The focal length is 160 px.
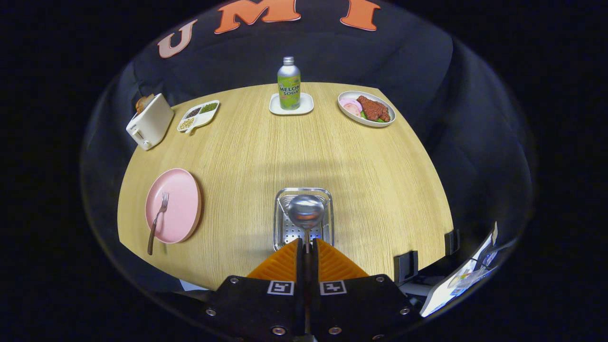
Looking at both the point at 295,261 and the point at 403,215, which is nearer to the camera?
the point at 295,261

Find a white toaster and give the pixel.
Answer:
[149,121]

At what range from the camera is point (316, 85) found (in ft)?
1.759

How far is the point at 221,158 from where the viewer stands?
34.9 cm

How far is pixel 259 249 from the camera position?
25.2 cm

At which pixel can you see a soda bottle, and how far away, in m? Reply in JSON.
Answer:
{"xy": [289, 90], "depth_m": 0.358}

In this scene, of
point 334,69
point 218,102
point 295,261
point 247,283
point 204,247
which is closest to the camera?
point 247,283

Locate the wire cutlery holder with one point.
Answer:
(282,197)

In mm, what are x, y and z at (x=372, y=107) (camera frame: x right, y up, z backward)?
(208, 257, -419)

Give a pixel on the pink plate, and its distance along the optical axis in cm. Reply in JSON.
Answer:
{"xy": [182, 199], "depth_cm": 28.1}

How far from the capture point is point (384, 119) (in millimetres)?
413

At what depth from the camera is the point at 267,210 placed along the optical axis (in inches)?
11.44

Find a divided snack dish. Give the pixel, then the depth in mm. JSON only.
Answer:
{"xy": [198, 115], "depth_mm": 420}

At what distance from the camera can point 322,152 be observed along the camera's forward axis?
362mm

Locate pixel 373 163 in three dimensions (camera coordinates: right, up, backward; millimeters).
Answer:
(157, 38, -349)

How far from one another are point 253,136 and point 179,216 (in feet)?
1.013

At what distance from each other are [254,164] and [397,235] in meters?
0.363

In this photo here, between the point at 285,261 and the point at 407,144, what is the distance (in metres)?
0.468

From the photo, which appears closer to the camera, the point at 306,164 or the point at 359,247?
the point at 359,247

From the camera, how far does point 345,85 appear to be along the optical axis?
55.3cm

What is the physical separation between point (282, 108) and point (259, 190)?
30.5 centimetres

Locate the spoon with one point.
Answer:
(306, 211)

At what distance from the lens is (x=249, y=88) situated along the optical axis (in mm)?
535
